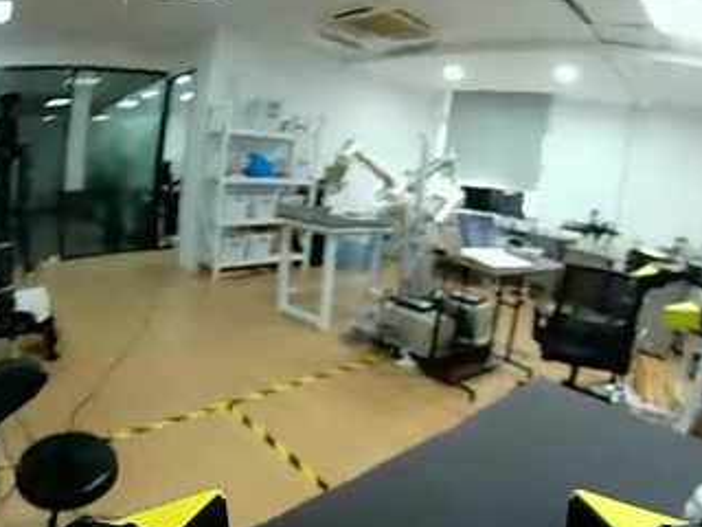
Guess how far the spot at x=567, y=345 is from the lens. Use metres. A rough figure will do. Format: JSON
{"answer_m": 1.97}
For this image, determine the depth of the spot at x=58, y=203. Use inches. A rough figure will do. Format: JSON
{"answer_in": 177}
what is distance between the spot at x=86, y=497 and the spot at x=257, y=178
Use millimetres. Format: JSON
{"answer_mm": 3724}
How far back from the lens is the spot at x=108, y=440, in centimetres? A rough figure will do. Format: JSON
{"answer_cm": 171}
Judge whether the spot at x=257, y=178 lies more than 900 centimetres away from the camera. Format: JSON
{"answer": false}
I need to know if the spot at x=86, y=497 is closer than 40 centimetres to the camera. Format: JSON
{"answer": false}
